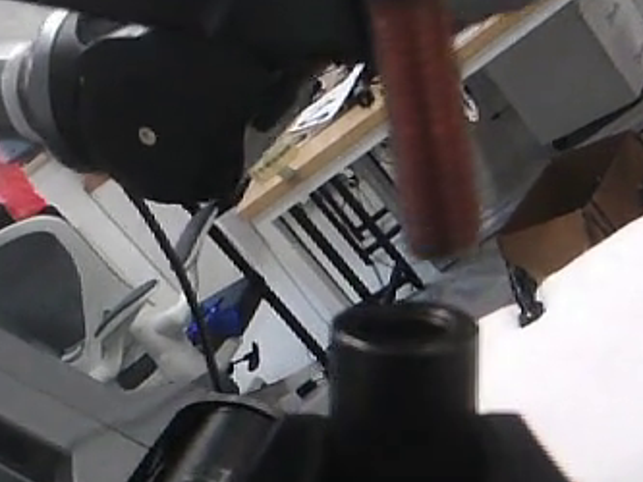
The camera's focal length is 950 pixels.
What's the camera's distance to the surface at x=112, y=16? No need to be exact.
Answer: 17 centimeters
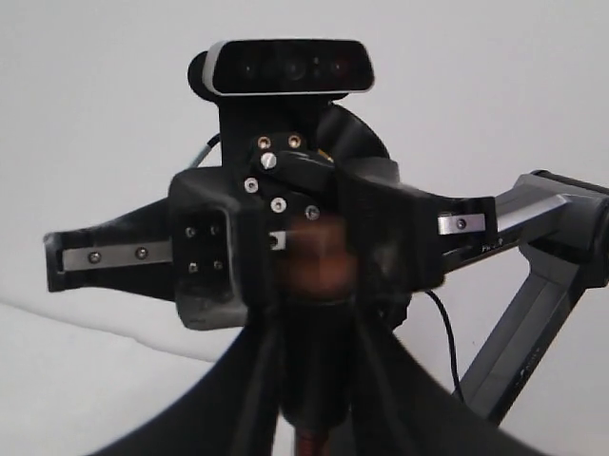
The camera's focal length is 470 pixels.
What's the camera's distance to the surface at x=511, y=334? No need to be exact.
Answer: 47 centimeters
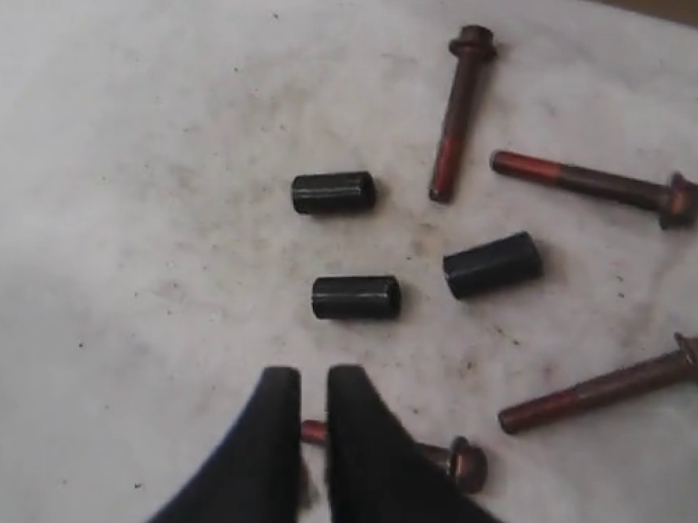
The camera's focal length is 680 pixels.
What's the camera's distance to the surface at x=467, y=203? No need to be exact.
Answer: 28 centimeters
